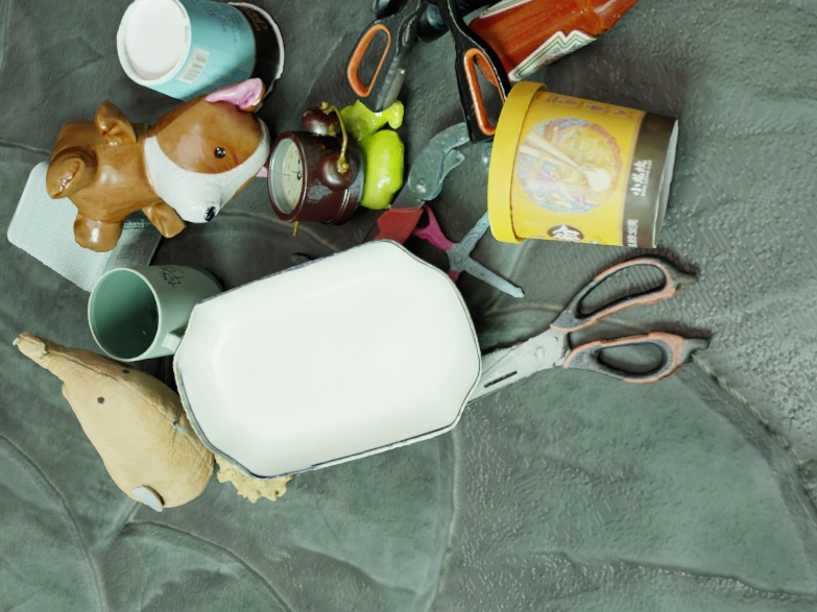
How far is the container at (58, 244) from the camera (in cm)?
92.7
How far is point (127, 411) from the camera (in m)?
0.813
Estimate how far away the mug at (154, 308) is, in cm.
86.6
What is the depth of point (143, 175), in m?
0.754
